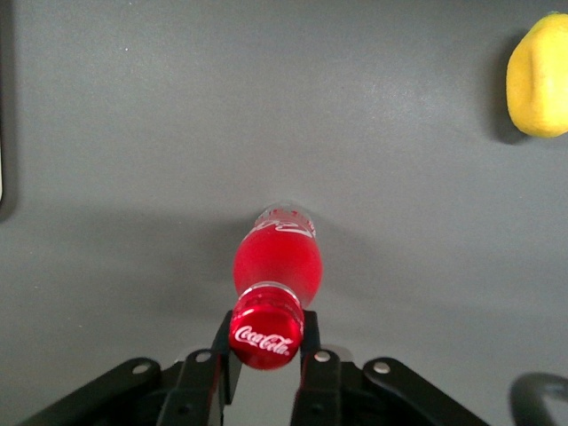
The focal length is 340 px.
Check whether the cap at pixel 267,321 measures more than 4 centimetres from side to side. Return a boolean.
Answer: False
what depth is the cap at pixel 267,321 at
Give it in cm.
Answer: 12.0 centimetres.
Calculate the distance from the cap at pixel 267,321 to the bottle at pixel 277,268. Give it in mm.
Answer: 42 millimetres or so.
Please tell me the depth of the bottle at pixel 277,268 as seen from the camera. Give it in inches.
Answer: Maybe 6.3 inches.
